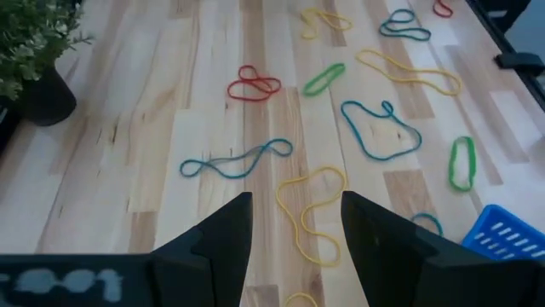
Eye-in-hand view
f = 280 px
What's the spacing between the jaw tips and the blue bin at (502, 238), in centimetres? Approximately 25.3 cm.
